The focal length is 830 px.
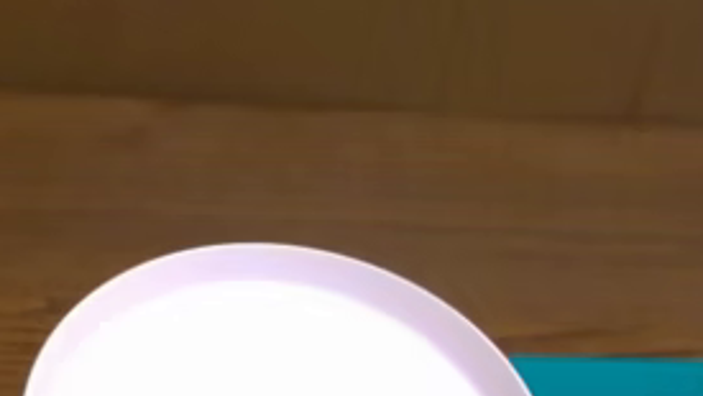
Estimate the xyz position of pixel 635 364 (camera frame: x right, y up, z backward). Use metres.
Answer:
(0.117, -0.070, -0.378)

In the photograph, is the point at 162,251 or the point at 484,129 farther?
the point at 484,129

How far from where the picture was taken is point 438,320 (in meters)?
0.349

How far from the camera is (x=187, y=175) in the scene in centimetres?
50.8

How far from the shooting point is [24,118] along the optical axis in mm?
548

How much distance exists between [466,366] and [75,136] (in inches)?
12.56

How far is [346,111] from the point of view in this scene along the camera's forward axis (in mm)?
624

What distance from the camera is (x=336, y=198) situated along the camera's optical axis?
1.669 feet

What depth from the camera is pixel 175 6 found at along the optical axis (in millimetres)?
578

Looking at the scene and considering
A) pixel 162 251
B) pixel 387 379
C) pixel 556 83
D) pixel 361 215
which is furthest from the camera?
pixel 556 83

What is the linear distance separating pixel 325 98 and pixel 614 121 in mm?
215

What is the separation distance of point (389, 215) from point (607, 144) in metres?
0.205

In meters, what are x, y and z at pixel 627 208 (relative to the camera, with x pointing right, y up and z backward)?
(0.162, -0.006, -0.543)

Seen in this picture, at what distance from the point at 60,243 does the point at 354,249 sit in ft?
0.521

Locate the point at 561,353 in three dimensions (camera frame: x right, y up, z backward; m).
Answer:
(0.094, -0.072, -0.406)

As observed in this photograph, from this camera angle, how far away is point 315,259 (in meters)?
0.360

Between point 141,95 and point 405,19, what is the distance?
0.649 feet

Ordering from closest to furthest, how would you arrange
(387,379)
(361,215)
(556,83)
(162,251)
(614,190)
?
(387,379) < (162,251) < (361,215) < (614,190) < (556,83)

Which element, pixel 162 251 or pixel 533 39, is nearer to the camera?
pixel 162 251

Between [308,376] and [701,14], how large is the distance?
1.420 feet

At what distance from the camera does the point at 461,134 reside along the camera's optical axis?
0.610 m

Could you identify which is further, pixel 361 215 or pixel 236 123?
pixel 236 123

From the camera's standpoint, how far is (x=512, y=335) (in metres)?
0.413
